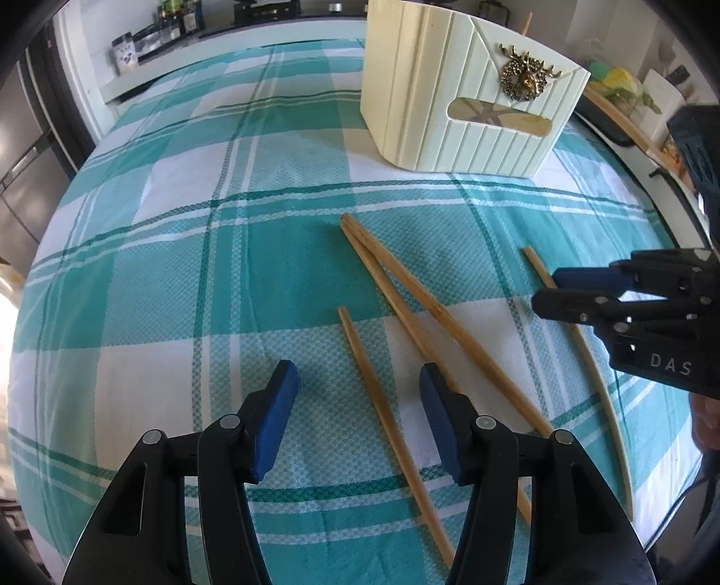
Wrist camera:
- Which of the spot at (452, 296) and the spot at (312, 525) is at the front, depth-wise?
= spot at (312, 525)
- Say whether the spot at (389, 414) sits closer to the lens than the spot at (294, 64) does.
= Yes.
- What's the distance to the spot at (353, 368) from the camera position, in mm? Number only.
= 124
- Camera-to-spot at (299, 329) range, in mm? Number only.
= 130
- What's the depth of the spot at (154, 299) in this frame, in mm? Number only.
= 131
- Using depth, how far is the spot at (299, 329) from the spot at (312, 525), in mm? Number only.
= 93
